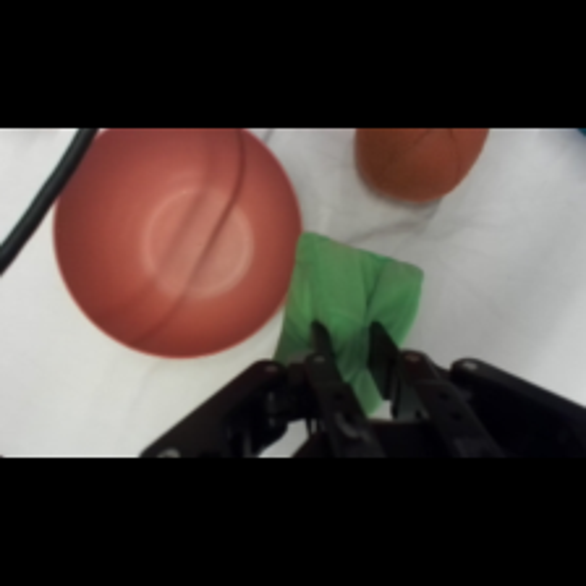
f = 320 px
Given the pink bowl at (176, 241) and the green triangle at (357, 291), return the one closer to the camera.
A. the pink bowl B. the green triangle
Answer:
B.
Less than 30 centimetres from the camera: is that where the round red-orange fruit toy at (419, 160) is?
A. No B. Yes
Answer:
B.
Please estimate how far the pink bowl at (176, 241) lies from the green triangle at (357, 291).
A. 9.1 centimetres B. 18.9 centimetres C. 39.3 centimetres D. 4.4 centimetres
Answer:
B.
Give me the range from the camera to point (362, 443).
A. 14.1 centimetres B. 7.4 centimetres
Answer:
B.
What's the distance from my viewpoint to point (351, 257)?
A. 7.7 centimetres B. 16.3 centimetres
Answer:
B.
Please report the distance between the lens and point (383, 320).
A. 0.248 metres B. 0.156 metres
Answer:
B.
